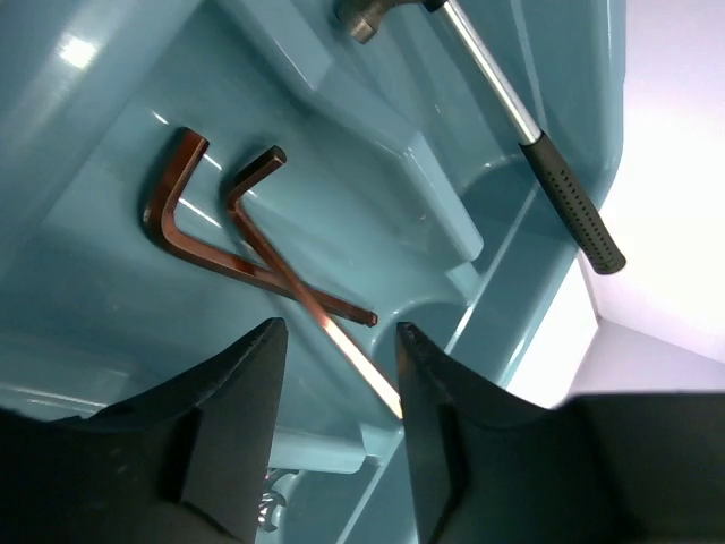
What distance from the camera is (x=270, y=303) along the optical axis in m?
0.226

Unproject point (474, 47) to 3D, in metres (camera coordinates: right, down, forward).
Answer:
(0.053, -0.106, 0.200)

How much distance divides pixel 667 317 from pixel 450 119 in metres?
0.731

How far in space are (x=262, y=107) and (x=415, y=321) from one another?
0.628 feet

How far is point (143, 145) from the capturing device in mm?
152

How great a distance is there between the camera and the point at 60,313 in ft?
0.498

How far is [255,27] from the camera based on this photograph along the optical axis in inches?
4.86

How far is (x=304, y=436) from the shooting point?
6.94 inches

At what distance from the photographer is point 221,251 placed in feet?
0.625

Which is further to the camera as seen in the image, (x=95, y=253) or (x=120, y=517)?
(x=95, y=253)

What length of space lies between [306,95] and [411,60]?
12.1cm

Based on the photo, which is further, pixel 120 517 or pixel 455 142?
pixel 455 142

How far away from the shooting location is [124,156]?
0.149m

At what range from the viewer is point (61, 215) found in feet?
0.466

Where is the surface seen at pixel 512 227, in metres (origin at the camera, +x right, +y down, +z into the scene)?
(0.109, -0.036, 0.311)

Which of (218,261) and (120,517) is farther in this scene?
(218,261)

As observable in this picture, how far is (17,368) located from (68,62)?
0.084 m

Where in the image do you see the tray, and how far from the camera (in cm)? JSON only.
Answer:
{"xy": [103, 283], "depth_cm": 16.0}
